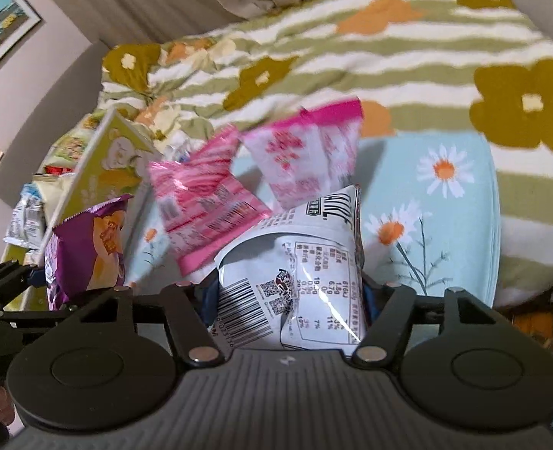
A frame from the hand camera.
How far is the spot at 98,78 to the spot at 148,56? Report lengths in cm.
Somewhere around 52.4 centimeters.
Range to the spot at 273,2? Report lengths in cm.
I'd say 95.1 centimeters.
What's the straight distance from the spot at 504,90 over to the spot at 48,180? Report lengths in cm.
76.5 centimeters or so.
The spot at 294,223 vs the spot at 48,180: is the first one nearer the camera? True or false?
true
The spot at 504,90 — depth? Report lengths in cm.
The spot at 504,90 sits about 36.9 centimeters away.
